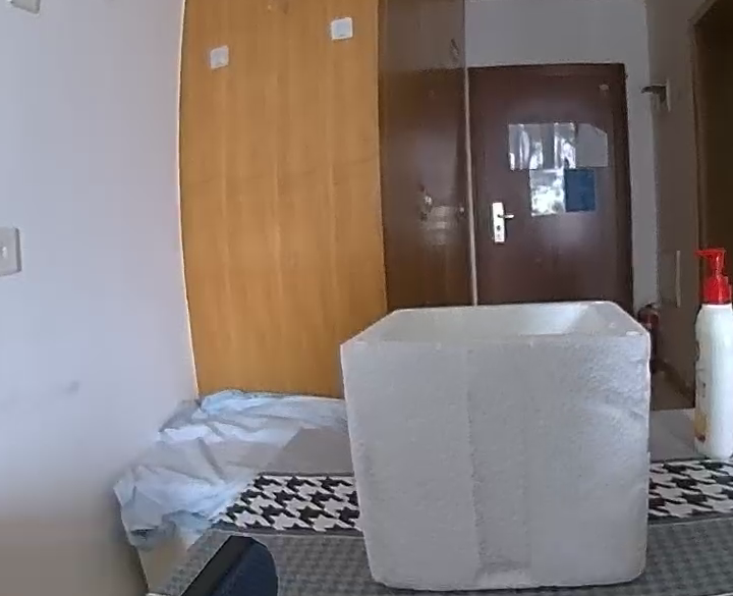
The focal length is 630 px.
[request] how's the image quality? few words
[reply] a bit soft and grainy, indoor light
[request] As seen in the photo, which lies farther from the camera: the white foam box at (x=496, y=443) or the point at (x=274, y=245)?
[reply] The point at (x=274, y=245).
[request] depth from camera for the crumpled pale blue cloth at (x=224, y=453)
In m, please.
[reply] 1.42 m.
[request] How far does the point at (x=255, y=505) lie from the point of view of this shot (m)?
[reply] 0.55 m.
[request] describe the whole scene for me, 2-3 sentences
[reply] An open white foam box sits on a surface with grey and black-and-white houndstooth patterns, with a crumpled pale blue sheet to the left and a white pump bottle with a red top at the right edge. Behind are a wooden panel, dark brown cabinet-like panel and a dark brown door with papers or panes on it. Part of a dark object, probably the gripper, shows at the bottom left.
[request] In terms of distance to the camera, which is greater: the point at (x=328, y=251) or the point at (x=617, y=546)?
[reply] The point at (x=328, y=251).
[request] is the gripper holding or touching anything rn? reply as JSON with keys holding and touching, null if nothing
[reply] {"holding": null, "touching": null}
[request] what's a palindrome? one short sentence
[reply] It's a word or phrase that reads the same forwards and backwards, like "level".
